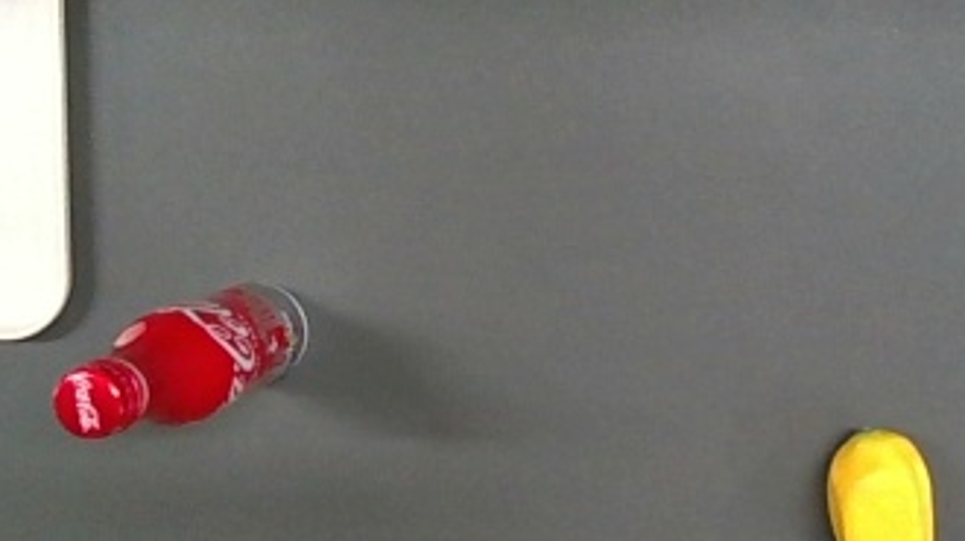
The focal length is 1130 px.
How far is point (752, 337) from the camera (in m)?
0.592
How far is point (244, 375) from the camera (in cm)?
50.2
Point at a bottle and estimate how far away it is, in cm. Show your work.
Position in the image: (182, 361)
Endpoints: (163, 308), (197, 420)
Span in pixels = √((197 − 163)² + (420 − 308)²) = 117 px
Actual span ≈ 5.1 cm
Depth = focal length × actual span ÷ span in pixels = 1130 × 5.1 ÷ 117 = 49.3 cm
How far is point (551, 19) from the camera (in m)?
0.572
